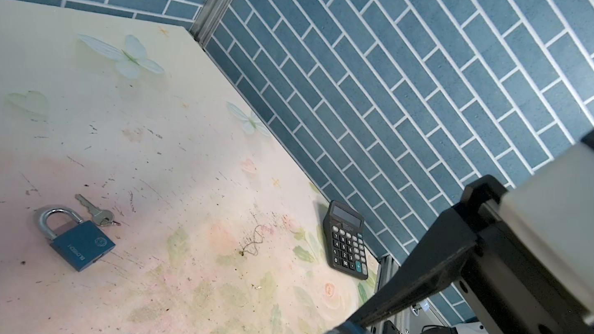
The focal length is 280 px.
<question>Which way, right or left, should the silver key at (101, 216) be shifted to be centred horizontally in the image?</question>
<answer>right</answer>
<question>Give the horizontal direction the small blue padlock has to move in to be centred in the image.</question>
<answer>right</answer>
